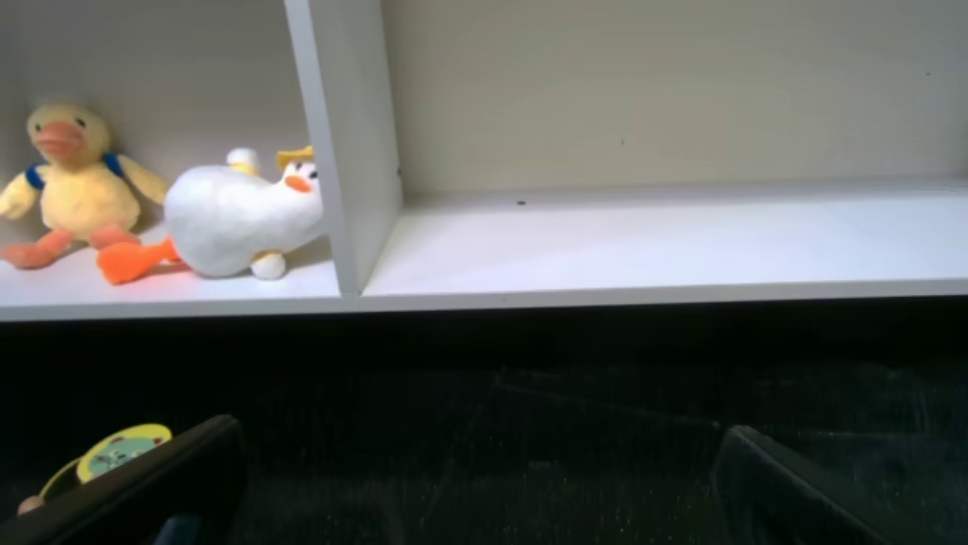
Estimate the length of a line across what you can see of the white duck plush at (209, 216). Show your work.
Real size ≈ 7.4 cm
Endpoints: (208, 166), (212, 275)
Size in the image = √((212 − 208)² + (275 − 166)²) = 109 px
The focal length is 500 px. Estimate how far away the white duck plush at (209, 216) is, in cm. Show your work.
Distance from the camera = focal length × real size ÷ size in the image = 500 × 7.4 ÷ 109 = 33.9 cm
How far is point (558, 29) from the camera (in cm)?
39.5
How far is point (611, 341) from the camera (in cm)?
41.8
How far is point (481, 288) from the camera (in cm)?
32.0
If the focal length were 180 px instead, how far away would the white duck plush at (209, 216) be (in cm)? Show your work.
Distance from the camera = focal length × real size ÷ size in the image = 180 × 7.4 ÷ 109 = 12.2 cm
